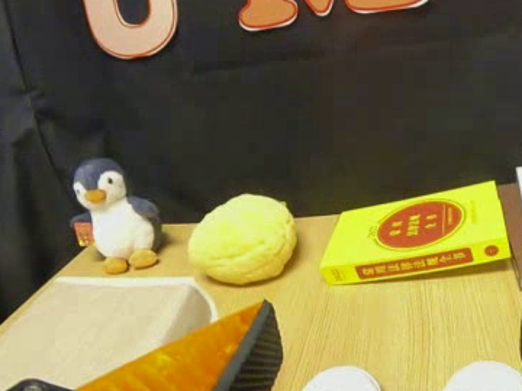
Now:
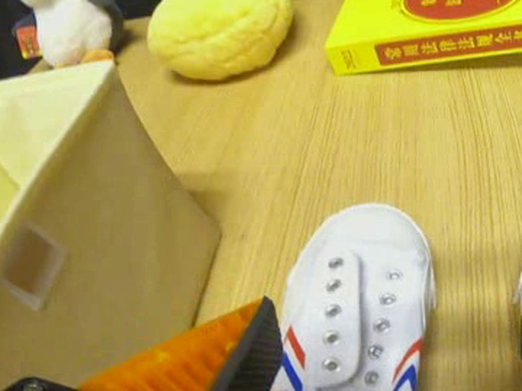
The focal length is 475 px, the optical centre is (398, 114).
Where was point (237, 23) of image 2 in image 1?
[256, 249]
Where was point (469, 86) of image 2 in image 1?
[422, 291]
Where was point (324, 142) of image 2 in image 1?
[318, 333]
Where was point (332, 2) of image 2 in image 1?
[326, 227]
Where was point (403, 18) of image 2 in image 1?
[376, 246]
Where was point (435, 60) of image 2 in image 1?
[398, 275]
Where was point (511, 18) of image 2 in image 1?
[451, 244]
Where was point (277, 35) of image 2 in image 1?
[285, 256]
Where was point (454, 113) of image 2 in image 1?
[411, 312]
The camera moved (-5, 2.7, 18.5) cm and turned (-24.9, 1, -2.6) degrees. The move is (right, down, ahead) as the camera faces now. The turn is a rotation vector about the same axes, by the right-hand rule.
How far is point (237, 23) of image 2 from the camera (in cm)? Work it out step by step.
Match in image 1: (256, 249)
Lens distortion: too large to triangulate
Depth by eye ≈ 46.2 cm
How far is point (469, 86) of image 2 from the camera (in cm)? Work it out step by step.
Match in image 1: (422, 291)
Lens distortion: too large to triangulate
Depth by eye ≈ 43.6 cm
